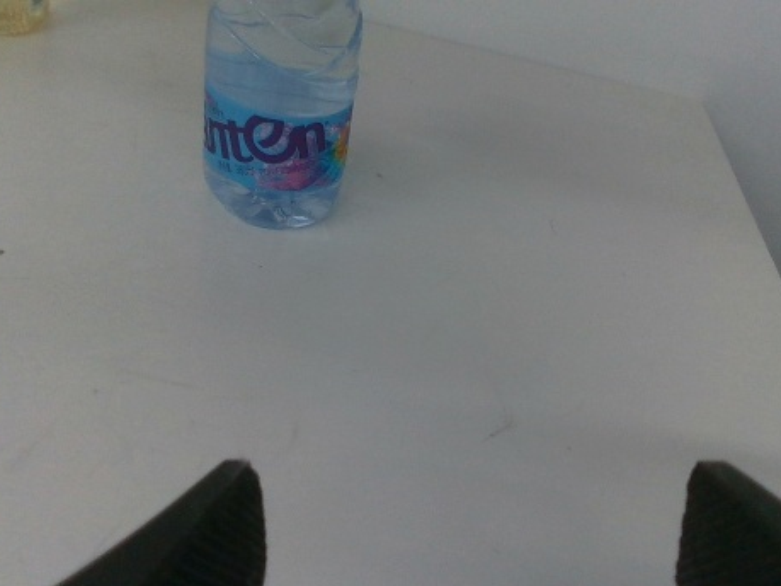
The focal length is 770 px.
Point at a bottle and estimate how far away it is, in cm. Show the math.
Pixel: (285, 43)
Endpoints: (204, 111), (350, 115)
Size in pixels = √((350 - 204)² + (115 - 111)²) = 146 px
Physical size ≈ 6.4 cm
Depth = focal length · physical size / size in pixels = 770 · 6.4 / 146 = 33.8 cm
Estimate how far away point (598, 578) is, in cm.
26.5
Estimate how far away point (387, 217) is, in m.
0.396
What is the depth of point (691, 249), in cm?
43.9
